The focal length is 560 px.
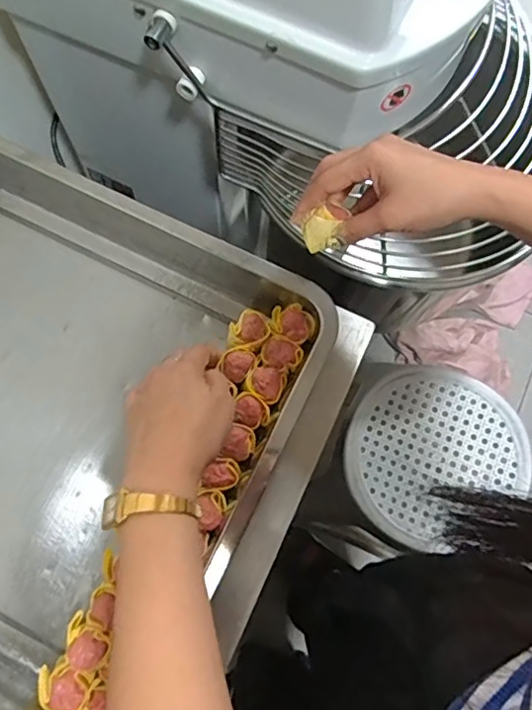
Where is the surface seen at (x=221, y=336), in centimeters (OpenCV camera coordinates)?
(-4.0, -1.7, 49.6)

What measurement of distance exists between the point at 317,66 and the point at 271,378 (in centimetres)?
28.7

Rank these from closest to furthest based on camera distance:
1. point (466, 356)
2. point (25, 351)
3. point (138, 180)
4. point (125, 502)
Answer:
point (125, 502), point (25, 351), point (138, 180), point (466, 356)

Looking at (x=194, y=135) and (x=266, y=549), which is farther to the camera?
(x=194, y=135)

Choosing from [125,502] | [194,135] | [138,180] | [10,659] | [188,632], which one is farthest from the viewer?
[138,180]

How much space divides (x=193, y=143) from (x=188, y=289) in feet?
1.08

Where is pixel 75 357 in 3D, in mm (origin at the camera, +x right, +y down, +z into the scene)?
(-174, 2, 505)

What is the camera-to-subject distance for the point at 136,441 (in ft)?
1.20

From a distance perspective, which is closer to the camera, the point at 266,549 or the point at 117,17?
the point at 266,549

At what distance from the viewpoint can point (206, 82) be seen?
593 millimetres

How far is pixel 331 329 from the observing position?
0.45 m

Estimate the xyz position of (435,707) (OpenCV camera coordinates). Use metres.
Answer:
(0.091, 0.190, 0.312)

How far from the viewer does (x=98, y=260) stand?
0.51 m

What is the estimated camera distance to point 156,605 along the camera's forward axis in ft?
0.93

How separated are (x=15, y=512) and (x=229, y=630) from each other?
0.664ft

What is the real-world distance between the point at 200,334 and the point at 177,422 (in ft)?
0.48

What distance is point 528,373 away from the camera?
1.29m

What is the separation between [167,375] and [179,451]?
67mm

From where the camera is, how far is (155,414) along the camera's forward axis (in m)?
0.38

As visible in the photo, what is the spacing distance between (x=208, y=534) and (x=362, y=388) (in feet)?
1.60

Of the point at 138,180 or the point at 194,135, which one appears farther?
the point at 138,180

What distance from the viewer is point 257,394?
453mm

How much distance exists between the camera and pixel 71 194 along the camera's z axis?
48.2 cm
